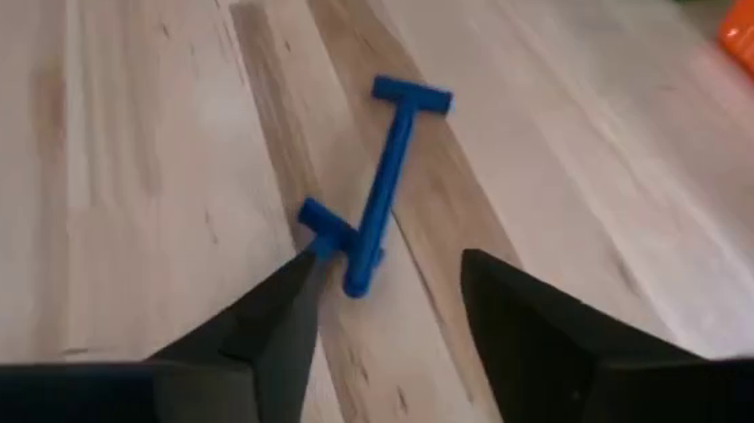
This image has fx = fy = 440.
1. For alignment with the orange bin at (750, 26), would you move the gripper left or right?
Right
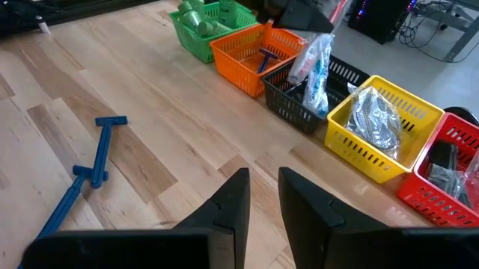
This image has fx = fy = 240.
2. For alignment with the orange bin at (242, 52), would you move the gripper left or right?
Left
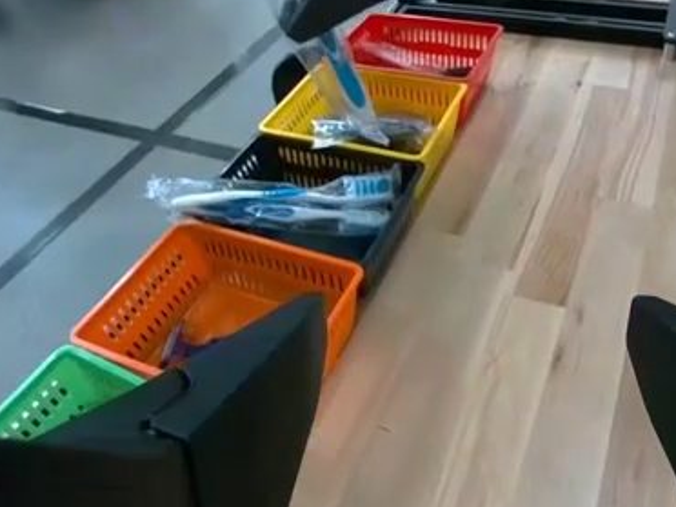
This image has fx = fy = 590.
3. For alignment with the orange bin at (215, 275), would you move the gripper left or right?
Left
